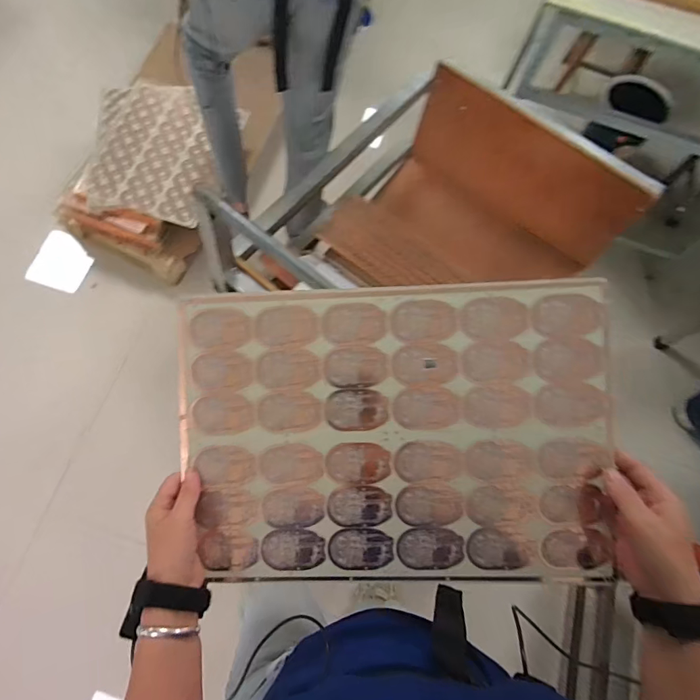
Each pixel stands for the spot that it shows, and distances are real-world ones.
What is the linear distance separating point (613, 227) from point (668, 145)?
742 millimetres

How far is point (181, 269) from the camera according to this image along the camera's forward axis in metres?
1.482

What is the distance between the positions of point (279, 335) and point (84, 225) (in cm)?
130.8

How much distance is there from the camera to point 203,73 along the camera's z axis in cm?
113.9

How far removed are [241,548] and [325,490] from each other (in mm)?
110

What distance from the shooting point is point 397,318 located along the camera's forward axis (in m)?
0.472

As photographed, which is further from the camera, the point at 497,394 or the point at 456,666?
the point at 497,394

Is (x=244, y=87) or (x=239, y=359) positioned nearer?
(x=239, y=359)

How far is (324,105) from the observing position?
1.133m

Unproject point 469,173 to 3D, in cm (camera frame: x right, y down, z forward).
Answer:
(30.1, -44.8, 121.5)

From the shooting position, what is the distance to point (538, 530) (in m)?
0.449

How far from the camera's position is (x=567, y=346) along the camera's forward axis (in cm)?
46.8

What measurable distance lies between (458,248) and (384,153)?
0.356m

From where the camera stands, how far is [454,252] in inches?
52.38

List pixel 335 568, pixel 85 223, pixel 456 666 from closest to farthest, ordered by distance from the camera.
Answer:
pixel 456 666 → pixel 335 568 → pixel 85 223

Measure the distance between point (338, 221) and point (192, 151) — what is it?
27.10 inches

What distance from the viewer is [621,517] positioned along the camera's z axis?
1.396 ft

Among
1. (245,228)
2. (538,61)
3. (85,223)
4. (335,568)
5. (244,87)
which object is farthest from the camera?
(244,87)

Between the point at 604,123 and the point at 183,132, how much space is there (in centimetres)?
143.9

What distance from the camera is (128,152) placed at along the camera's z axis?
1397 millimetres

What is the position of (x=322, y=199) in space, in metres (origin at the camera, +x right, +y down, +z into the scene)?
(-0.094, -0.474, 1.461)

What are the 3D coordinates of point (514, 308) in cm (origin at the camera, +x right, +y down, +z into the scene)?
(16.5, -4.0, 47.1)

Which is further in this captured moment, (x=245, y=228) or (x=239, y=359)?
(x=245, y=228)
